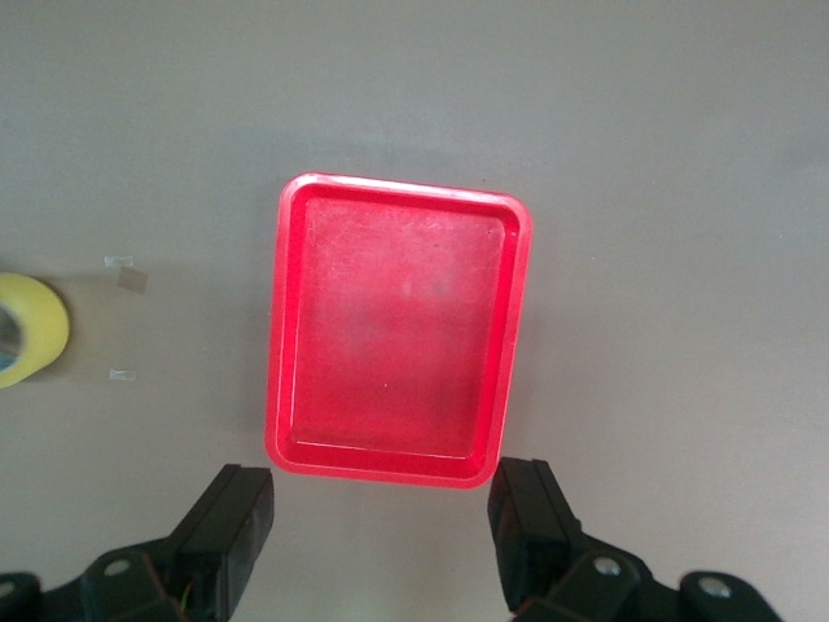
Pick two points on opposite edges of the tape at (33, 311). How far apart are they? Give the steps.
True size ≈ 9.9 cm
Edge pixels: (34, 279), (34, 372)
Size in pixels = 372 - 279 = 93 px
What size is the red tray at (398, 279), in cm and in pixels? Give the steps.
True size ≈ 32.7 cm
Edge pixels: (378, 479), (408, 184)
Size in pixels = √((408 - 378)² + (479 - 184)²) = 297 px
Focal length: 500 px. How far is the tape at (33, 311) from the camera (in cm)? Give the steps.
Depth = focal length × true size / size in pixels = 500 × 9.9 / 93 = 53.2 cm
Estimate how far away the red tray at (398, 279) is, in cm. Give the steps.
Depth = focal length × true size / size in pixels = 500 × 32.7 / 297 = 55.1 cm
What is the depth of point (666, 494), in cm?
61.0
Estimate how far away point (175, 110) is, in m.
0.523
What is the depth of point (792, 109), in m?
0.531
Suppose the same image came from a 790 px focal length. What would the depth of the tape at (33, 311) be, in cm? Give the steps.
Depth = focal length × true size / size in pixels = 790 × 9.9 / 93 = 84.1 cm
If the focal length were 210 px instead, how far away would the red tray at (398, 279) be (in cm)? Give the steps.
Depth = focal length × true size / size in pixels = 210 × 32.7 / 297 = 23.1 cm
